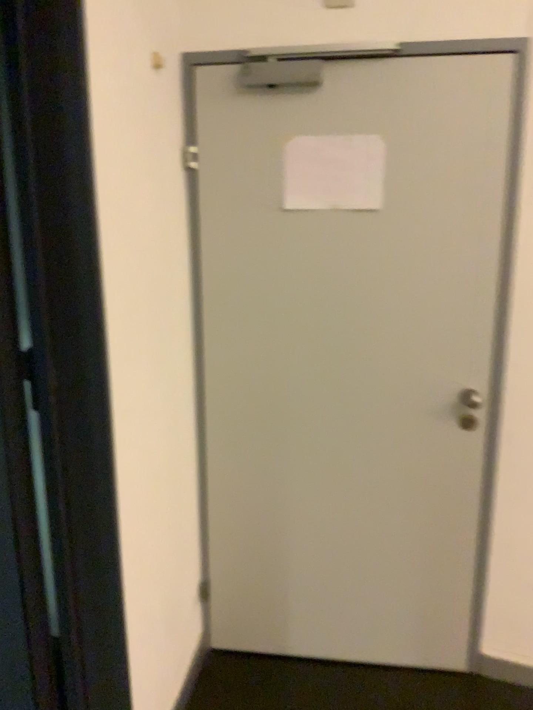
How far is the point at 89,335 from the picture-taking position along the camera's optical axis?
1.30 m

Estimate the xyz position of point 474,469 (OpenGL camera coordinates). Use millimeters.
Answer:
(685, -398, -1960)

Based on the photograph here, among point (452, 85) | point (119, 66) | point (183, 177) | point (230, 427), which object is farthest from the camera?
point (230, 427)

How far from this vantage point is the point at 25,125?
1.21m

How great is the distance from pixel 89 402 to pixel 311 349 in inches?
32.3

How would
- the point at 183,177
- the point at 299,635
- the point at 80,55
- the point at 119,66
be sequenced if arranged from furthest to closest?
the point at 299,635 → the point at 183,177 → the point at 119,66 → the point at 80,55

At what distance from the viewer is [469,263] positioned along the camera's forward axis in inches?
71.6

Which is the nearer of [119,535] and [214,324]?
[119,535]

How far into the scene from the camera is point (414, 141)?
5.77 feet

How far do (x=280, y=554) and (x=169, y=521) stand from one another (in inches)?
17.6

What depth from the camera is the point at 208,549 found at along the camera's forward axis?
2.17 m

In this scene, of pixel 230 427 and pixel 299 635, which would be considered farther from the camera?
pixel 299 635

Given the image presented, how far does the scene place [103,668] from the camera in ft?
4.89

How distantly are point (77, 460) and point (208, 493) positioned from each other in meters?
0.83

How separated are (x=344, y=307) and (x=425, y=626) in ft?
3.86

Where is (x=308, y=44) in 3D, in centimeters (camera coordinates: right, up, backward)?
(12, 87, -172)

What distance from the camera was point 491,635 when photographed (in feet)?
6.79

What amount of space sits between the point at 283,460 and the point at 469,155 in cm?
112

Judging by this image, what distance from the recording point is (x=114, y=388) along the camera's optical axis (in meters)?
1.46

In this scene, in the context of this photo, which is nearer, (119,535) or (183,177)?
(119,535)

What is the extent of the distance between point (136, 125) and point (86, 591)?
3.88ft

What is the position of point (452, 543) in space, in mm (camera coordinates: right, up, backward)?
(633, -665, -2029)

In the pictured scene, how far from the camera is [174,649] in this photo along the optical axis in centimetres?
197
